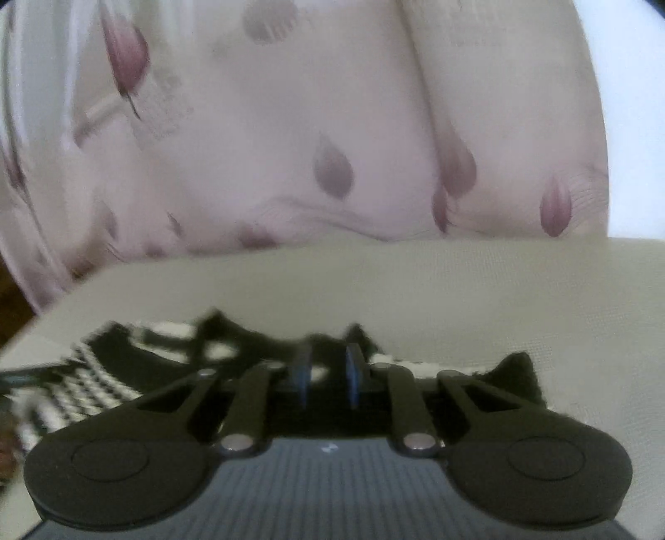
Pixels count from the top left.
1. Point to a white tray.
white tray not found
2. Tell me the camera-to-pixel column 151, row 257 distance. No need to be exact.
~59cm
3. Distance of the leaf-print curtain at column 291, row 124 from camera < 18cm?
no
